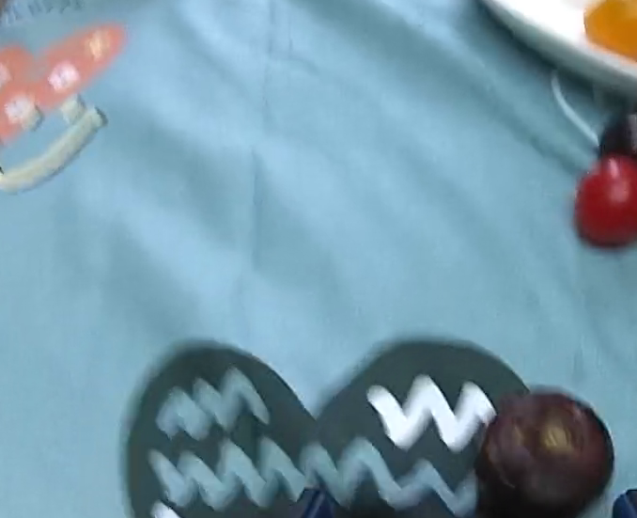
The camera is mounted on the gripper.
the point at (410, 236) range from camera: 21 cm
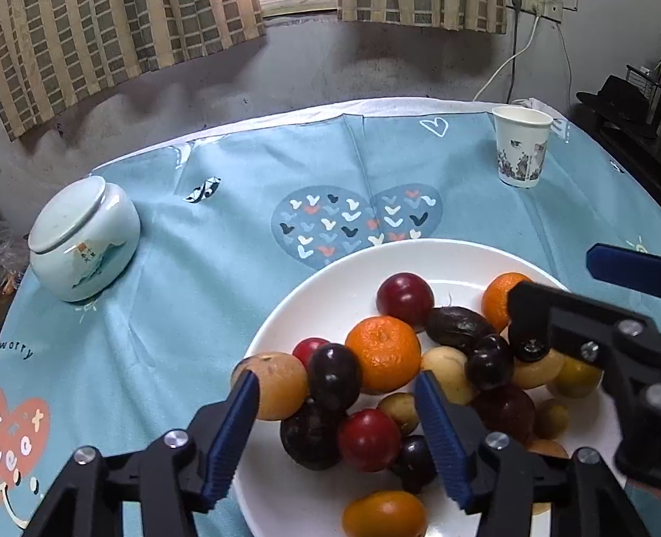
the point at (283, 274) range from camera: 27 cm
